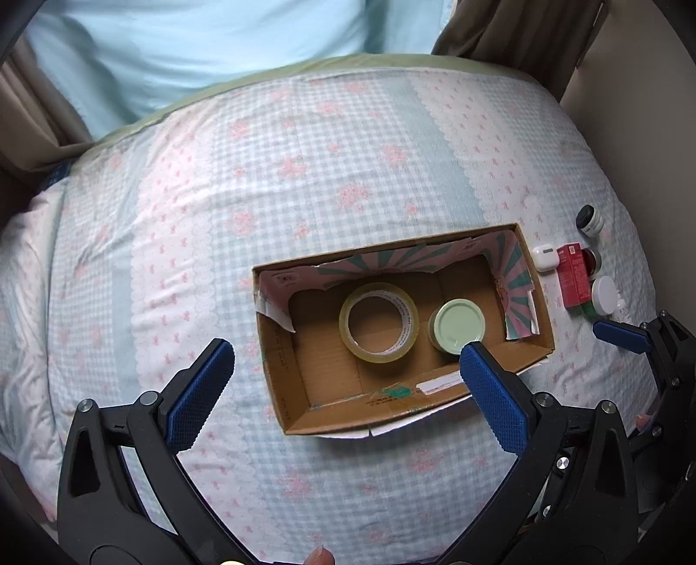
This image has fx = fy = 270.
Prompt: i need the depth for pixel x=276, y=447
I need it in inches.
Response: About 11.5 in.

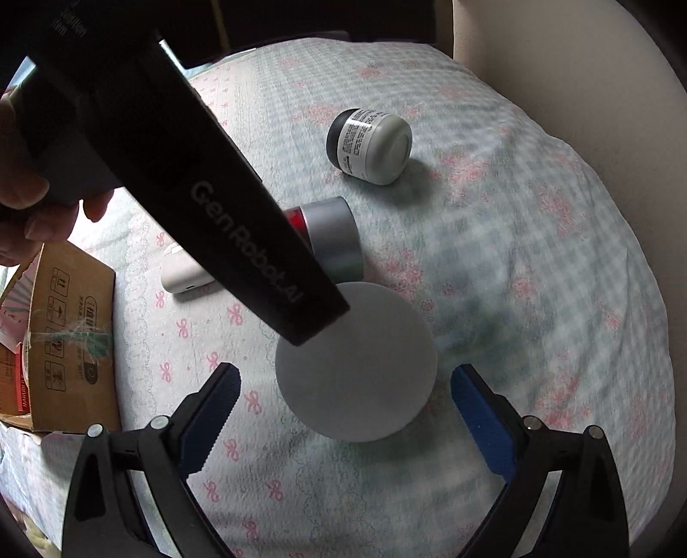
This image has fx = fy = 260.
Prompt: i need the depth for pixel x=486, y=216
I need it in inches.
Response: About 6.6 in.

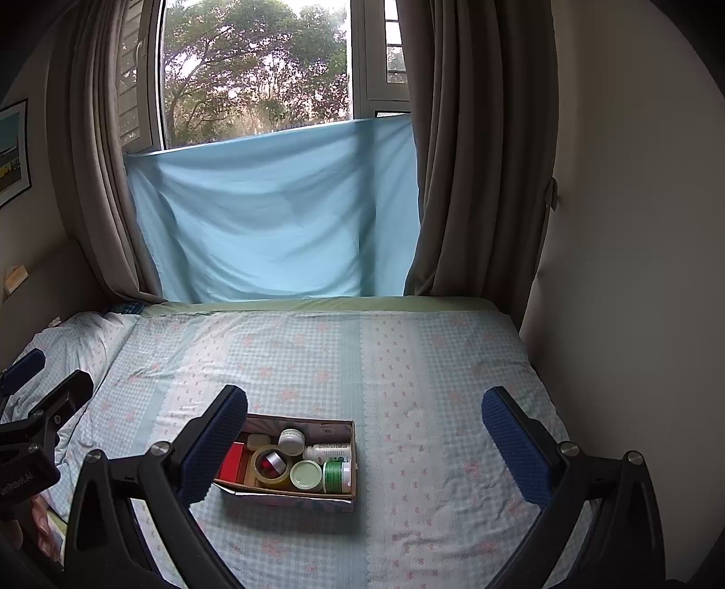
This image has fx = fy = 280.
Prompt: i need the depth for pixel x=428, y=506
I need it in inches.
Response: About 18.3 in.

